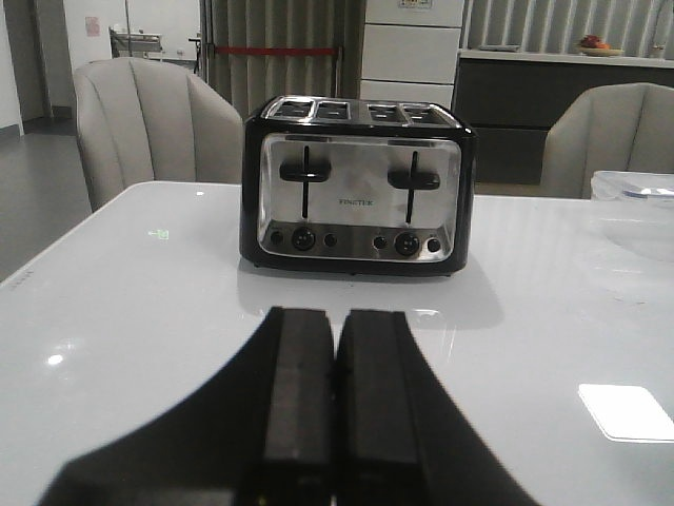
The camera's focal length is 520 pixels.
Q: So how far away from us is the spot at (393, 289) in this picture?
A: Around 57.2 cm
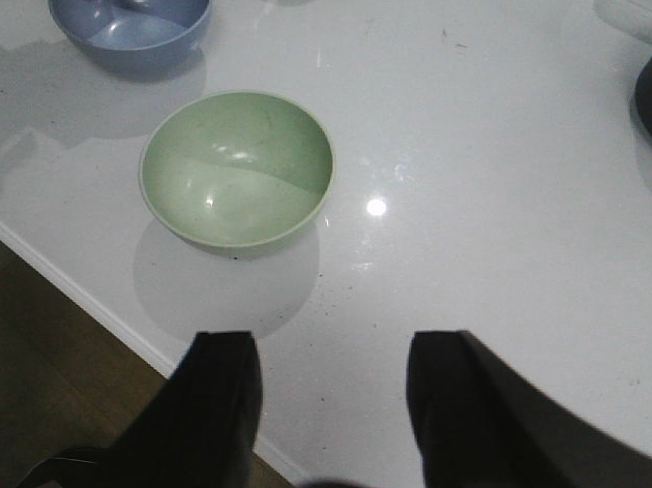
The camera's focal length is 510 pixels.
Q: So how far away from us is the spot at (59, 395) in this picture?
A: Around 103.4 cm
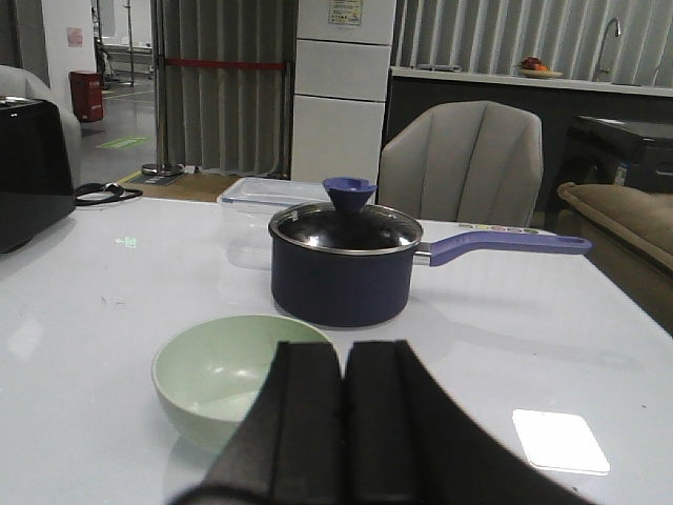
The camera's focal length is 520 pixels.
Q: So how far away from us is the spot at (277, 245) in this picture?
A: Around 55.4 cm
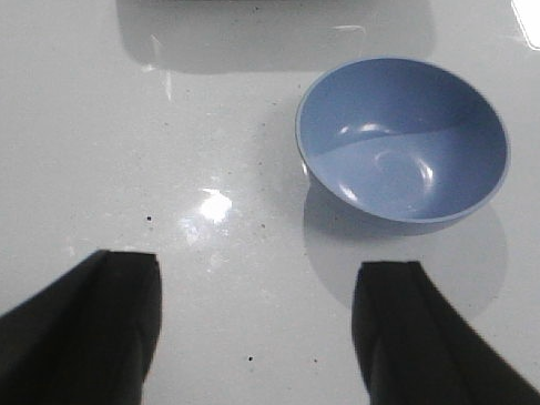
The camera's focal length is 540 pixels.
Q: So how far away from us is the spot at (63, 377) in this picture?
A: Around 8.4 cm
